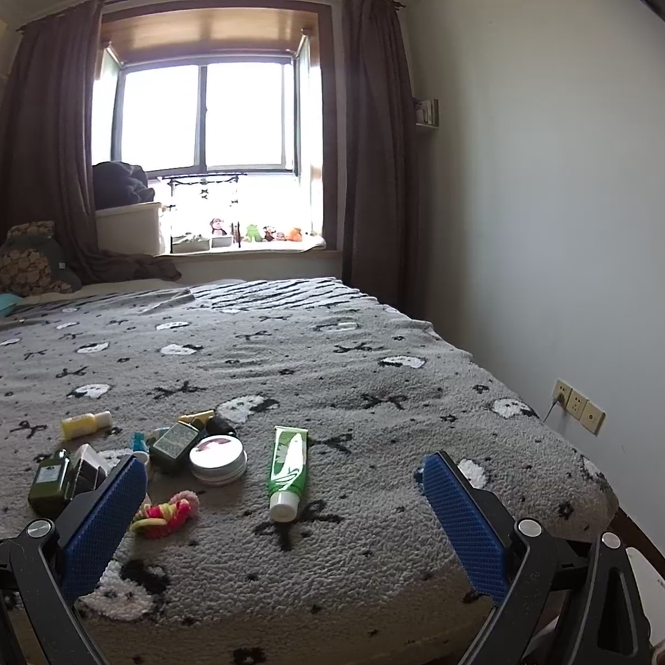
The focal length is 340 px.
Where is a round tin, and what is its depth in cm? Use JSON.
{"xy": [218, 459], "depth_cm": 36.9}
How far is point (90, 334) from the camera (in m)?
0.861
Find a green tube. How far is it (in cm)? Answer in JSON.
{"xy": [288, 464], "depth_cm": 37.6}
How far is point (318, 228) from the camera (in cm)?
191.3
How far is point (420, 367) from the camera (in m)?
0.629
